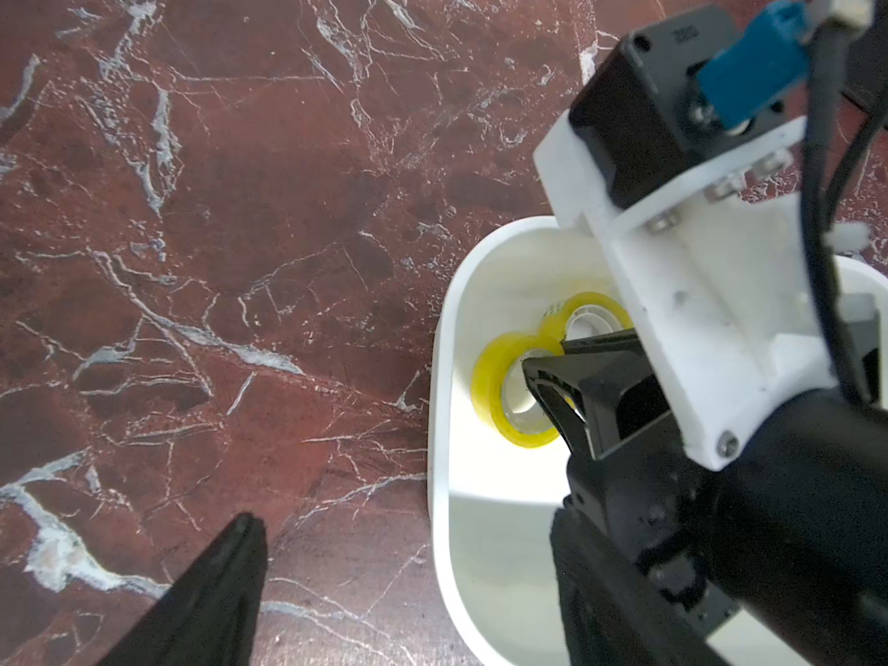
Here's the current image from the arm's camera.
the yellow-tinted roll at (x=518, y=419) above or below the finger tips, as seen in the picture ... Above.
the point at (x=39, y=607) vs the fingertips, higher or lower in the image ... Lower.
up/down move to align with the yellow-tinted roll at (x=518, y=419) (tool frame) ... Down 2 inches.
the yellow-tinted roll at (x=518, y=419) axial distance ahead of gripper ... 4 inches.
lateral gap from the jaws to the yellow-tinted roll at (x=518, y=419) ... Right 2 inches.
